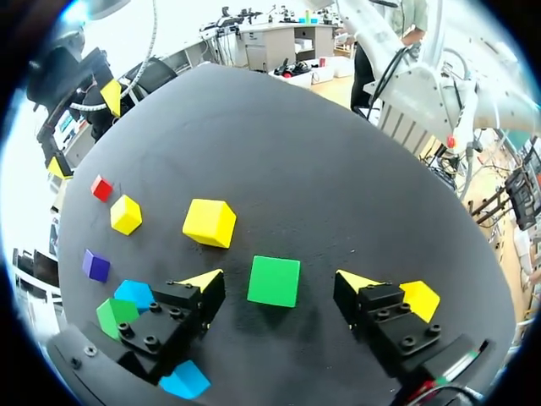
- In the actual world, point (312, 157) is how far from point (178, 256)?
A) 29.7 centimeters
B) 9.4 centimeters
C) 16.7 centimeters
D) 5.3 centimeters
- C)
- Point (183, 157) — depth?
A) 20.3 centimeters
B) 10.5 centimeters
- A)
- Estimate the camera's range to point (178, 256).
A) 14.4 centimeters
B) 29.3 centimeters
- A)
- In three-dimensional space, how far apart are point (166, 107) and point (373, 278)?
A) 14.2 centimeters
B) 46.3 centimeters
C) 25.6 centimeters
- B)
